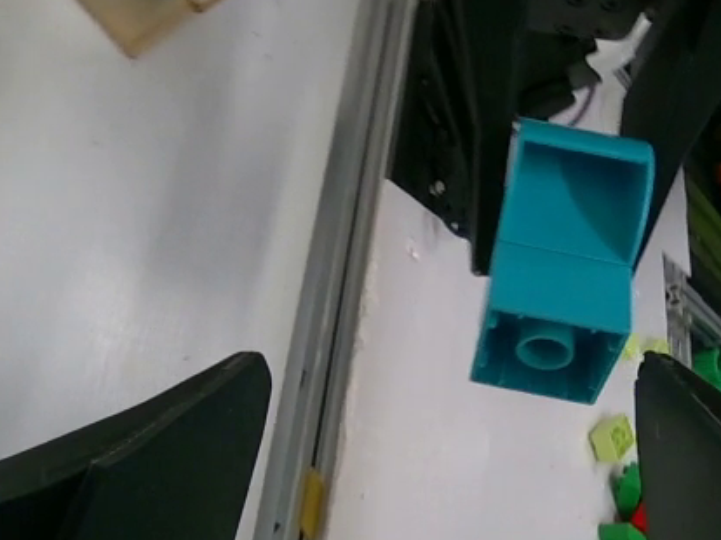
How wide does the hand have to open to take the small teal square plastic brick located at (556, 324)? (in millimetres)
32 millimetres, roughly.
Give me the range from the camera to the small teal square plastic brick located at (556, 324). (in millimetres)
The depth is 155 millimetres.
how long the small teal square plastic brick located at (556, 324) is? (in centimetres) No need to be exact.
Probably 6 centimetres.
